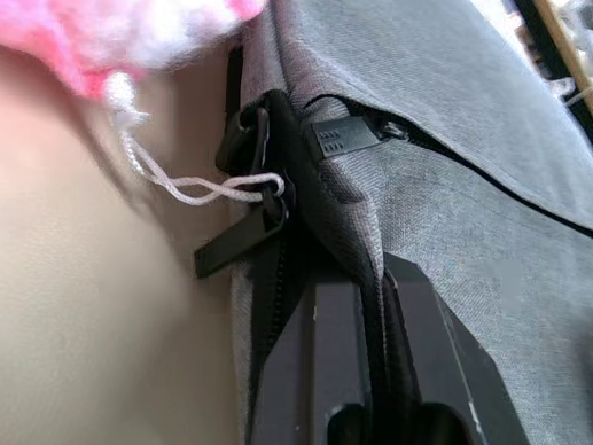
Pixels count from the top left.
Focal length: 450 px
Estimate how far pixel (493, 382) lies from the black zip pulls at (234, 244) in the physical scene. ~5.5 centimeters
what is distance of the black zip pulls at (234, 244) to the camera Looks like 9.5 centimeters.
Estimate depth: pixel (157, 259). About 10.6 centimeters from the camera.
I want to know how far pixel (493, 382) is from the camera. Somewhere near 6.3 centimeters.
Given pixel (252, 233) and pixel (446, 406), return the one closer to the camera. Pixel (446, 406) is in front.
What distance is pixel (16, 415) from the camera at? About 7.8 centimeters from the camera.
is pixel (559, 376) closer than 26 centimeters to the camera yes
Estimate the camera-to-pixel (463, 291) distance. It's 11.7 centimeters away.
